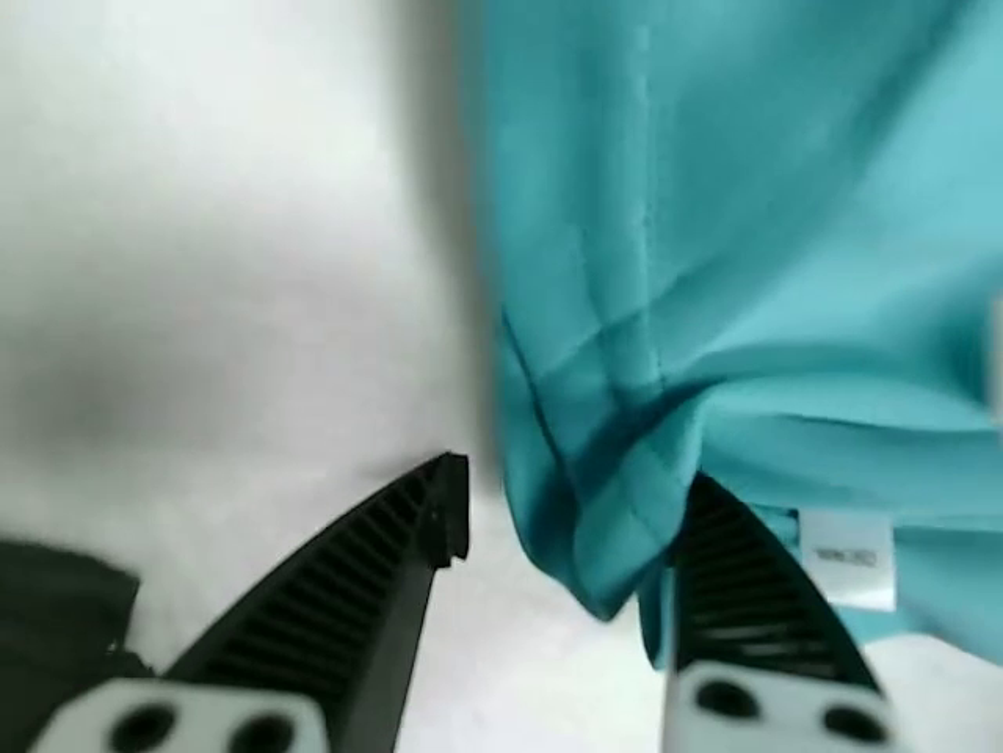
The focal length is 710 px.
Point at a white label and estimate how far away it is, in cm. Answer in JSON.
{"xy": [847, 557], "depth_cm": 13.6}
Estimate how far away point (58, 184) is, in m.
0.100
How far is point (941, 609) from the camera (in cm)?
14.2
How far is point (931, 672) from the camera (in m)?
0.157
